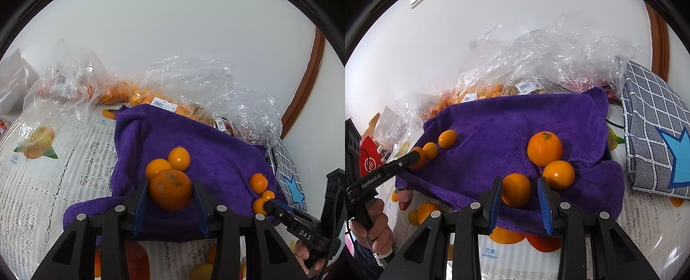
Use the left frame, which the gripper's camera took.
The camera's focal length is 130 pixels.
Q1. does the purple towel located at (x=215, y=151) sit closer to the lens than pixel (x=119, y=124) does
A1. No

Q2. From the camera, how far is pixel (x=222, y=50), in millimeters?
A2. 302 millimeters or so.

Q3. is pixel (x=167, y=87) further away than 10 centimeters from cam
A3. Yes

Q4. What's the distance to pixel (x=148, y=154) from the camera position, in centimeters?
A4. 19.5 centimeters from the camera.

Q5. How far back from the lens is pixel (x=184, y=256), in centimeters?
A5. Approximately 10.8 centimeters.

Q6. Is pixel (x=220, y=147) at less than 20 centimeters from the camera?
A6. No

